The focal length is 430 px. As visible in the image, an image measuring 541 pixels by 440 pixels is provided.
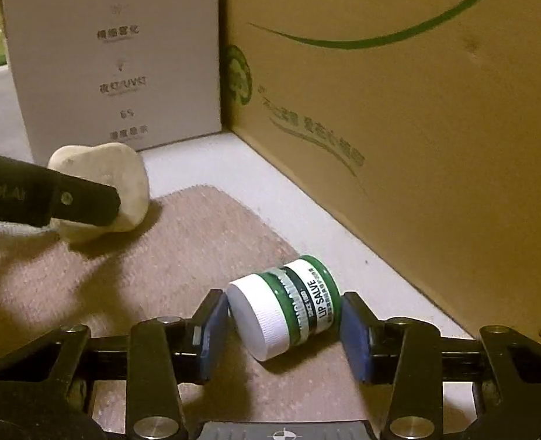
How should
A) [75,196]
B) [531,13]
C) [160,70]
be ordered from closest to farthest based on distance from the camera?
1. [531,13]
2. [75,196]
3. [160,70]

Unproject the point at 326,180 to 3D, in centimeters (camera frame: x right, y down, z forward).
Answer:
(2.8, -2.0, 21.5)

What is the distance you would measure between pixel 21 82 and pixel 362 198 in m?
0.200

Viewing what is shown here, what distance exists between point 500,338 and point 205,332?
2.65 inches

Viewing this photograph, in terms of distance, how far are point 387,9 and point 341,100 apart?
0.165 ft

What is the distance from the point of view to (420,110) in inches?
5.75

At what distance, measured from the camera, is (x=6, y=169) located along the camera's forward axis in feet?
0.419

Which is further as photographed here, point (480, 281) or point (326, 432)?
point (480, 281)

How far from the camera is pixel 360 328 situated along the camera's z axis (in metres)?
0.105

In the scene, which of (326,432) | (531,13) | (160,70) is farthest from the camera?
(160,70)

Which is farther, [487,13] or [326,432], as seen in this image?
[487,13]

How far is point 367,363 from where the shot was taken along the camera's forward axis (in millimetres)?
95

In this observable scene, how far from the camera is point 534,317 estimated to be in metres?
0.129

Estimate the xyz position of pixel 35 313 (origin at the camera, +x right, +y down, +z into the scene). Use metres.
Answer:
(-0.103, 0.042, 0.169)

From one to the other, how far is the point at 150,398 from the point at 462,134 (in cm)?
12.2

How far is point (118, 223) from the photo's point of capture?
20.2cm

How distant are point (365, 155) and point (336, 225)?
47mm

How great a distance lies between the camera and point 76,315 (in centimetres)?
17.0

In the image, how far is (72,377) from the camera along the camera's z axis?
0.070m

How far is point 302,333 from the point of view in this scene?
132mm

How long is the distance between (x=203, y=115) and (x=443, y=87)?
0.601 ft

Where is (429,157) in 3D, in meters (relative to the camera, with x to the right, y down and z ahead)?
(0.058, -0.022, 0.151)

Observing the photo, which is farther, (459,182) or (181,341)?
(459,182)
